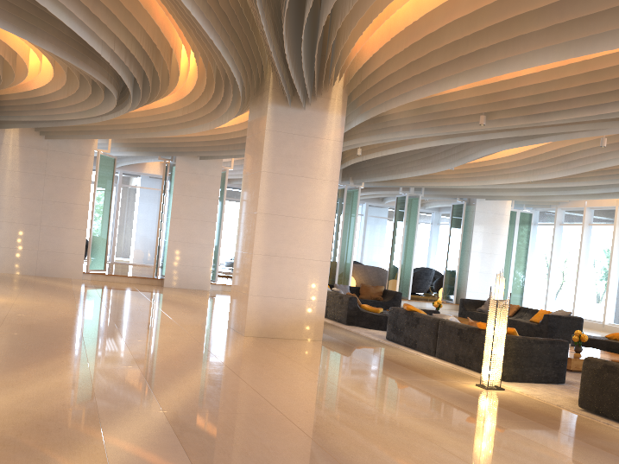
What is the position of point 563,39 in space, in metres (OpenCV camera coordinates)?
(2.38, -1.80, 7.20)

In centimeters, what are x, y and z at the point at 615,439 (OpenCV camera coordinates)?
(274, 185, 668)

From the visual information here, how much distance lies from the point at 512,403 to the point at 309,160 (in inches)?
207

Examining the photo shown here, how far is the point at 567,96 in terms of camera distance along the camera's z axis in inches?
386

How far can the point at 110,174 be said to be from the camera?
69.5ft

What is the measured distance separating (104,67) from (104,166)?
9.99 metres

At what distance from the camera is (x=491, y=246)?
77.9ft

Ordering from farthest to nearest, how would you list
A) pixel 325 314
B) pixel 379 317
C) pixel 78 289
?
pixel 78 289, pixel 325 314, pixel 379 317

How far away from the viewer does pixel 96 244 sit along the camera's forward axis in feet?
68.1

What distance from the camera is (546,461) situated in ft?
18.5

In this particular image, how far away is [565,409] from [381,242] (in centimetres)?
2305

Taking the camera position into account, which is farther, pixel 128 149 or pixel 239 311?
pixel 128 149

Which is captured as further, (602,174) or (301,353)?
(602,174)

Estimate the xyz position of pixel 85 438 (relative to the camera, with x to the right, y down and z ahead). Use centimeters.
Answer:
(-149, 137, 507)

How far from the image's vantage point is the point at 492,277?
78.0 feet

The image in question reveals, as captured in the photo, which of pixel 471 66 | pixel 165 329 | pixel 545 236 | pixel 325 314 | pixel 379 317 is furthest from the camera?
pixel 545 236

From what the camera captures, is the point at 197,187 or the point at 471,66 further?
the point at 197,187

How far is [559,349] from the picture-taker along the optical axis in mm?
9613

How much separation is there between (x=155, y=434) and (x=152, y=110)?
11715mm

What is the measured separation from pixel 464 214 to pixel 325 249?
12702 mm

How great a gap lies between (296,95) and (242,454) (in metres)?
7.59

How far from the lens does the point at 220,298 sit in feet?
61.1

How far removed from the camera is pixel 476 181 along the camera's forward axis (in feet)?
63.7
